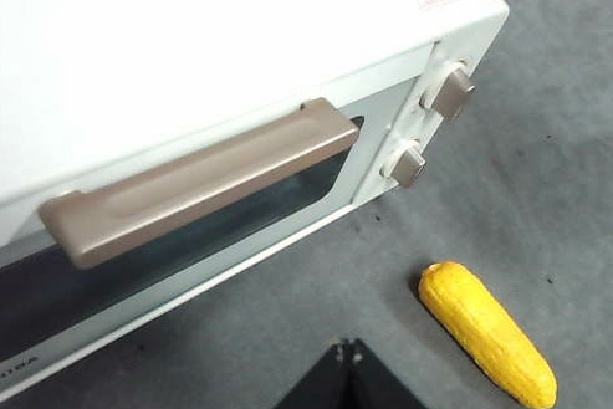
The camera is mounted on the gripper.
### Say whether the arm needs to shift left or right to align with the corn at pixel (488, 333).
right

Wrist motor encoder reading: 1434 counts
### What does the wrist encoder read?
The wrist motor encoder reads 1434 counts.

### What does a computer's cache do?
It keeps frequently used data close at hand so it can be accessed faster.

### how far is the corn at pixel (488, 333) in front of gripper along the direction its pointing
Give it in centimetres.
27.4

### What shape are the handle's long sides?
Long and mostly straight

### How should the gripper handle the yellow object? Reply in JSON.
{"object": "yellow object", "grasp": "across its narrow width, near the middle", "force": "gentle"}

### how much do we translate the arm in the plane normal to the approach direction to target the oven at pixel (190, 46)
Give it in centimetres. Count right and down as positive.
(-7.0, -6.5)

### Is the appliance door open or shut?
The appliance door is shut.

